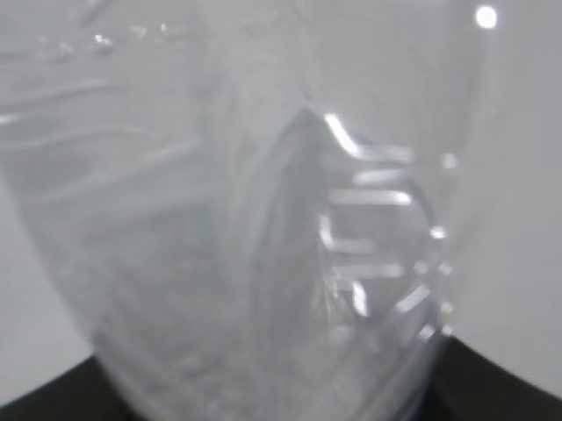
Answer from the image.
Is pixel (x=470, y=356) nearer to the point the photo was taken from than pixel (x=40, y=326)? Yes
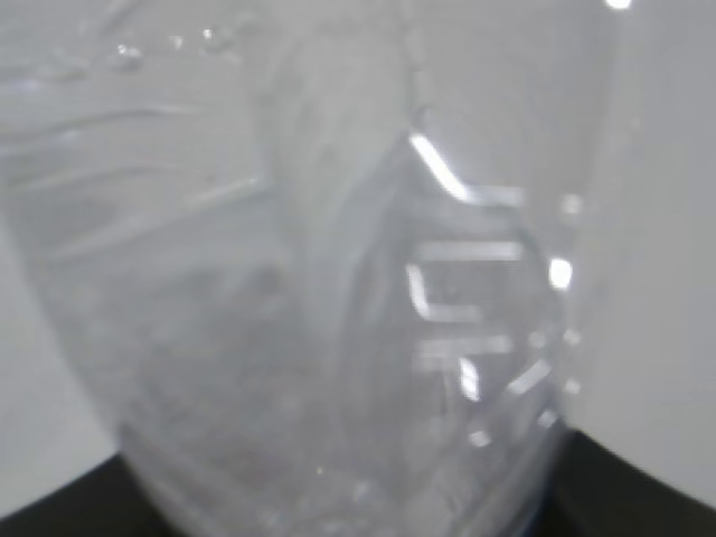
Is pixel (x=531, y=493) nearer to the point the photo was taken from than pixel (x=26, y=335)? Yes
